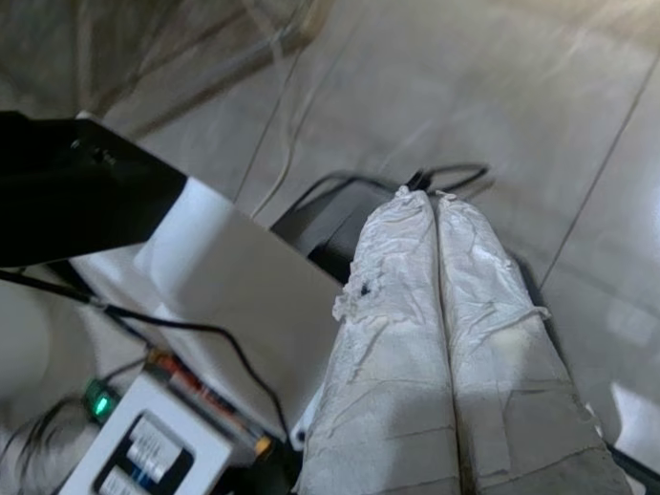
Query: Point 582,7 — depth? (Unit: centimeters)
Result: Approximately 89.7 centimeters.
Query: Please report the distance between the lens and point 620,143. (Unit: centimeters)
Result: Somewhere near 85.6 centimeters.
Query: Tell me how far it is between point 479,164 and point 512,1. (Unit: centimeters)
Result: They're about 26.2 centimeters apart.
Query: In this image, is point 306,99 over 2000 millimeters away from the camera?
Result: no
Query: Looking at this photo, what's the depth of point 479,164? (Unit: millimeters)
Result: The depth is 964 millimeters.
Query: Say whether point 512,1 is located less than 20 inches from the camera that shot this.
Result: no
